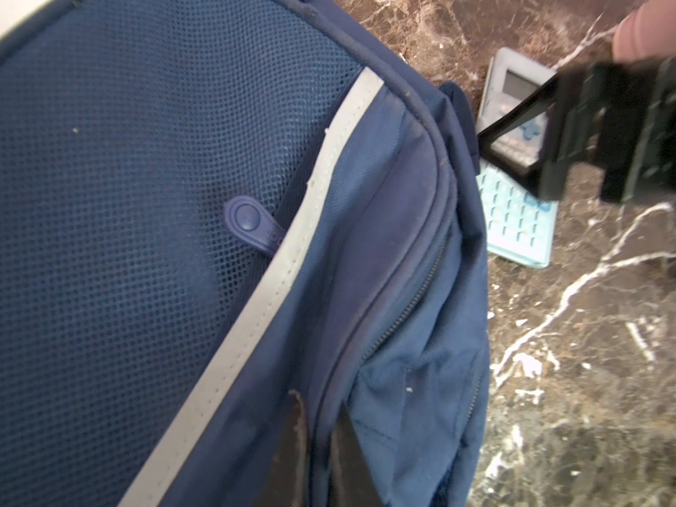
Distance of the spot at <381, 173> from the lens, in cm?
10.7 cm.
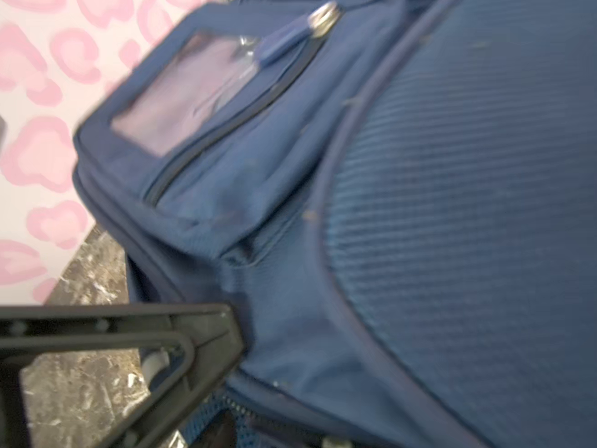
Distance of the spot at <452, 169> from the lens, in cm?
5.9 cm.
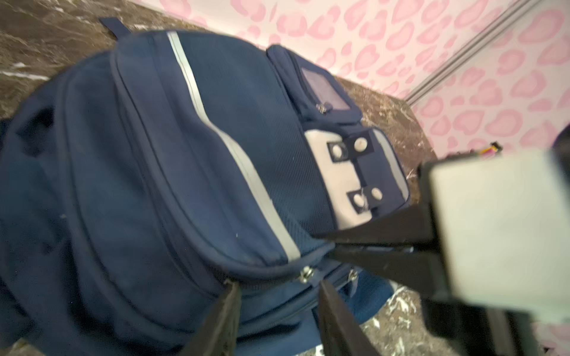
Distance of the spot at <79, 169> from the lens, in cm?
11.9 cm.
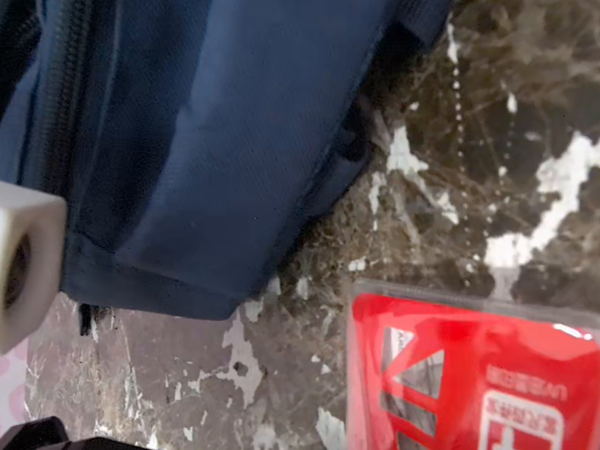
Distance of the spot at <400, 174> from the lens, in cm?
14.1 cm.
